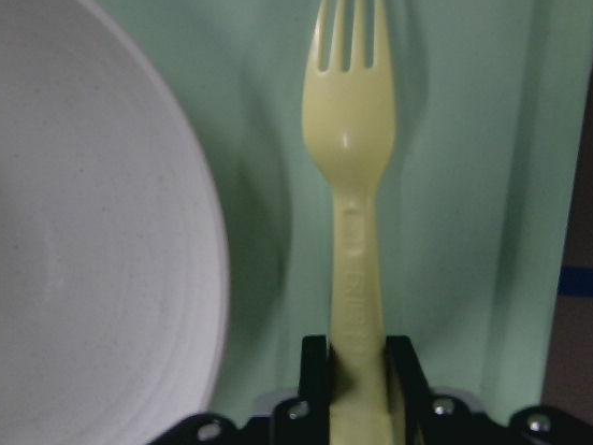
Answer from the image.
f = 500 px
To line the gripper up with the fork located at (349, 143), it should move 0 cm to the left and 7 cm up.
